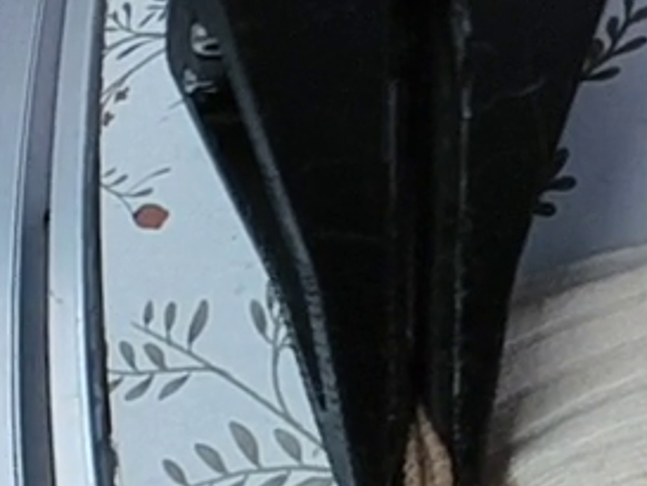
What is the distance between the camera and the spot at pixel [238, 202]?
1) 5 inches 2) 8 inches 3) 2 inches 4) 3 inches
1

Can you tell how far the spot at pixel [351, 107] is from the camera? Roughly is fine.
3 inches

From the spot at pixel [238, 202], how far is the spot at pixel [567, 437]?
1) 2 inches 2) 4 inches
1

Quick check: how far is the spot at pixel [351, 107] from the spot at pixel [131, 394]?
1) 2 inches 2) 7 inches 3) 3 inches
3

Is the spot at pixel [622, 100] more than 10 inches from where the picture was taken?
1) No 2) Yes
1

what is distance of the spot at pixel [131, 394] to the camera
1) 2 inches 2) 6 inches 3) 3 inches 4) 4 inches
2

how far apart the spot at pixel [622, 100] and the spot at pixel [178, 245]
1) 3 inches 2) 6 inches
1

